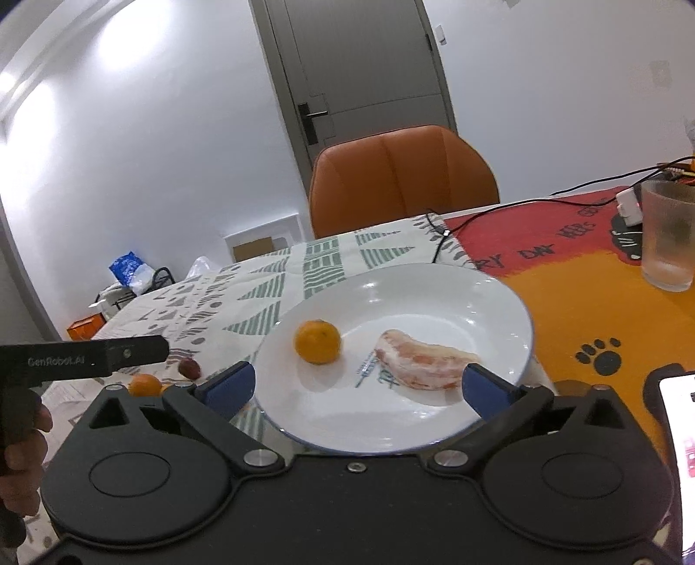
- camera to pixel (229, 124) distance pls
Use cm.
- Around 150.3 centimetres
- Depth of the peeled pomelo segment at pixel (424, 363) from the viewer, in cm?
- Around 21.1 centimetres
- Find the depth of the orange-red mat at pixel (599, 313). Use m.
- Around 0.236 metres
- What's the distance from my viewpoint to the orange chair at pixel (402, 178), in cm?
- Around 80.6 centimetres
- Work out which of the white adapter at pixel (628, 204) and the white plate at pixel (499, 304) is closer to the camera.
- The white plate
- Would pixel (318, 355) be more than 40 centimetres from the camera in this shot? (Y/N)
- N
